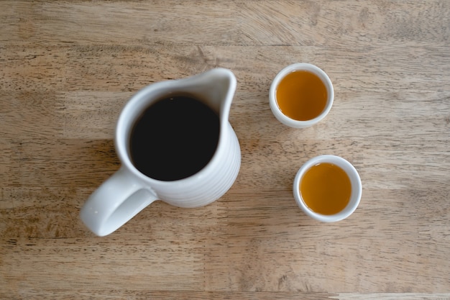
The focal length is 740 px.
real distance the pitcher handle at [115, 203] to the tea cup rim at [352, 180]:
0.198 metres
the tea cup rim at [352, 180] camera range:
0.589 metres
distance from camera to the white ceramic pitcher at [172, 192]:
0.515 metres
the white ceramic pitcher at [172, 192] / the spot at pixel [369, 4] distance:
0.242 metres
the pitcher handle at [115, 203] range from camera:
0.496 metres
point-to-point distance the spot at pixel [267, 170]–the spot at pixel [193, 97]:
0.105 metres
the spot at pixel [267, 170] distance to camera:
0.607 metres
